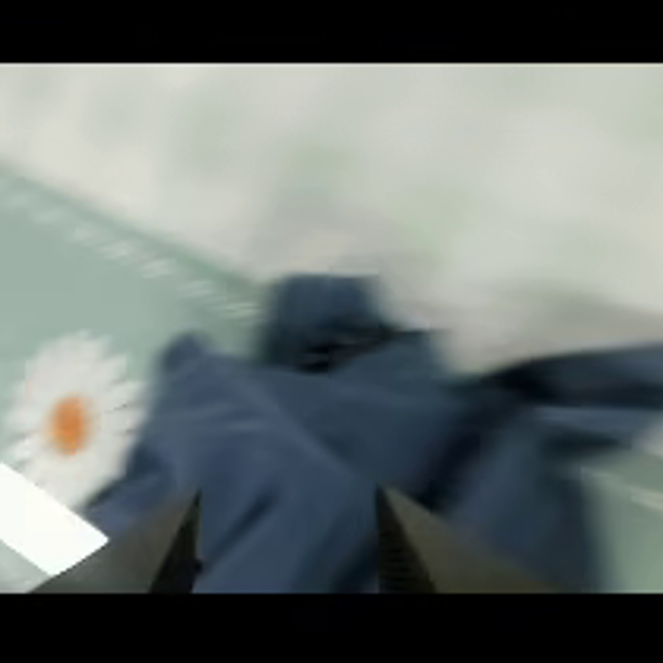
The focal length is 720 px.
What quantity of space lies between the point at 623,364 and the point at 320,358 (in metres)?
0.15

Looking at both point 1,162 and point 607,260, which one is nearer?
point 607,260

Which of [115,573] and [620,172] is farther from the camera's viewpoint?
[620,172]

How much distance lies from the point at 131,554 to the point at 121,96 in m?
0.38

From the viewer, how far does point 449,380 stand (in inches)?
14.33

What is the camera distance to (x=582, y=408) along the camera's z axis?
340mm

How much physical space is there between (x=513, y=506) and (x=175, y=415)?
0.622 feet

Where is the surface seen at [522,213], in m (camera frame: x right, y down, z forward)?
(0.090, -0.056, 0.352)

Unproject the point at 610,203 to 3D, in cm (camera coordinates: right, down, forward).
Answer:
(12.4, -5.7, 33.6)

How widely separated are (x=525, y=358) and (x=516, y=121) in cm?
11.1

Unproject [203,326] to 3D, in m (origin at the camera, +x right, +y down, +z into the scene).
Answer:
(-0.076, -0.003, 0.424)

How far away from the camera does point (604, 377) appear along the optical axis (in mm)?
336

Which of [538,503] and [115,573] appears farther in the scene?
[538,503]

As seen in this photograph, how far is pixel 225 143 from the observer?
420 mm

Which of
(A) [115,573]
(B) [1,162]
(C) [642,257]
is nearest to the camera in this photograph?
(A) [115,573]

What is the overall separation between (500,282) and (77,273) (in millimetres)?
271

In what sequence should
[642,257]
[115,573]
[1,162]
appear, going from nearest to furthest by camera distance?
[115,573]
[642,257]
[1,162]

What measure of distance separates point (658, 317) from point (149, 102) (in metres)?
0.31

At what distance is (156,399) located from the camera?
429 millimetres

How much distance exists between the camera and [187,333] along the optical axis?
0.43m

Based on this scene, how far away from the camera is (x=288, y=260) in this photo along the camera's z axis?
404 mm

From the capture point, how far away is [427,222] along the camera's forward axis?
14.64 inches

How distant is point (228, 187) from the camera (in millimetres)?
419
